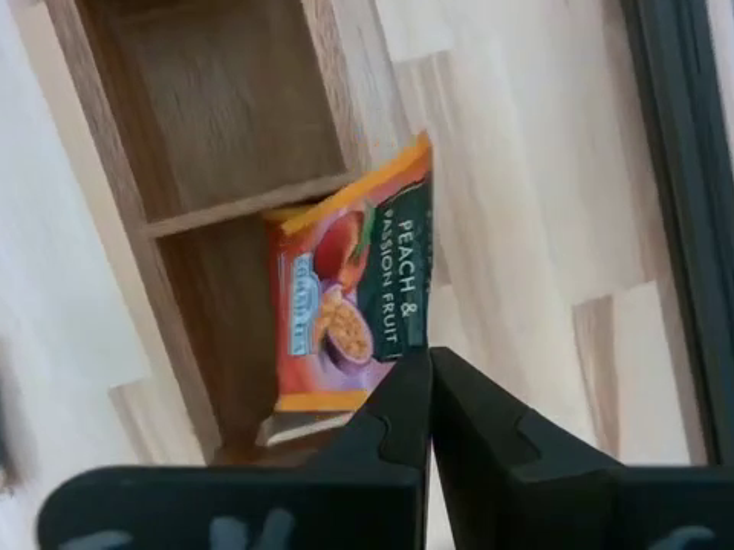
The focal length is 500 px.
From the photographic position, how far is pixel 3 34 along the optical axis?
18.7 centimetres

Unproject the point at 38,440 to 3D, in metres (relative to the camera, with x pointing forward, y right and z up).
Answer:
(0.212, -0.138, -0.070)

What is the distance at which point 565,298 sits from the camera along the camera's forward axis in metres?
0.213

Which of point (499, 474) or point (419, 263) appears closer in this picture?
point (499, 474)

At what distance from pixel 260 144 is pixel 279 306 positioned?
6.8 cm

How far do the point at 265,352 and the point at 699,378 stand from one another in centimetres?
19.6

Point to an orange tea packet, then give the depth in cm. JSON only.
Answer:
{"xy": [357, 298], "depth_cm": 13.8}

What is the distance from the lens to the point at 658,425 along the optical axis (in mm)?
225

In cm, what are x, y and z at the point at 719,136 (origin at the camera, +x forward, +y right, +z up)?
(18.8, 13.7, 5.4)

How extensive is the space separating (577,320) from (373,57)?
14.0 cm

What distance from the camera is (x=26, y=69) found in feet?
0.622

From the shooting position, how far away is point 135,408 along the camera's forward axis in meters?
0.212

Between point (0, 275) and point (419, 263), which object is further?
point (0, 275)

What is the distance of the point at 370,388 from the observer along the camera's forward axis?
0.134m

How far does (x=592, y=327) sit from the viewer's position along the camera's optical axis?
0.216m

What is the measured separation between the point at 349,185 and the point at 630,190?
0.134m

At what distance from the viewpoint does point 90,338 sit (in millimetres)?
206

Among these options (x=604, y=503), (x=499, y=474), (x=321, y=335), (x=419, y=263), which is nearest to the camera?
(x=604, y=503)
